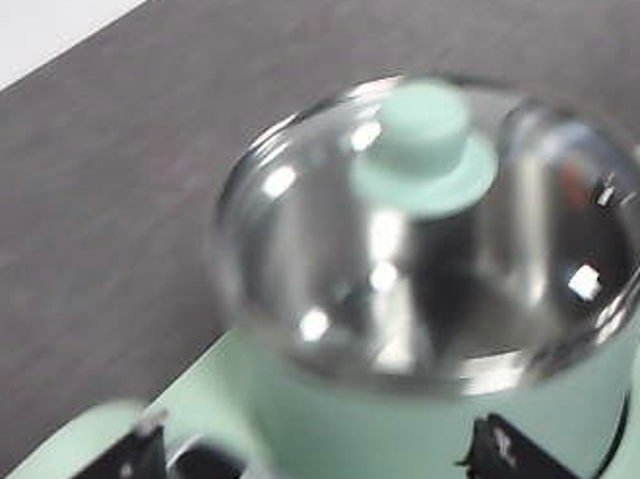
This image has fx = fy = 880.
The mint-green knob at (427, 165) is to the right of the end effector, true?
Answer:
Yep.
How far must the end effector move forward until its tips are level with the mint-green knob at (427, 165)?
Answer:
Roughly 17.5 centimeters.
